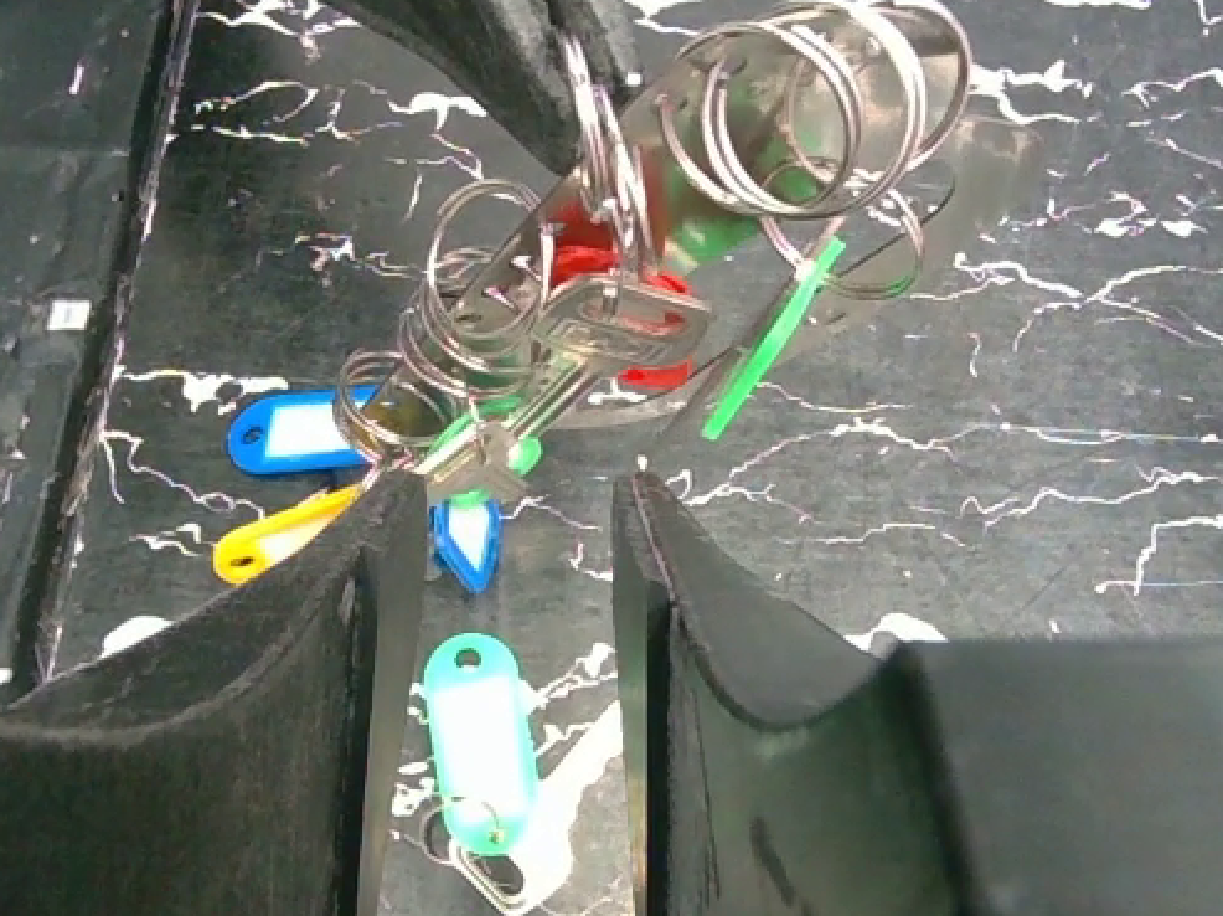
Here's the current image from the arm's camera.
the green tag at (470, 676) breadth = 0.022m.
the green tag at (470, 676) end-to-end length = 0.049m.
estimated 3D distance, the blue-tagged key at (286, 435) to the green tag at (470, 676) = 0.075m.
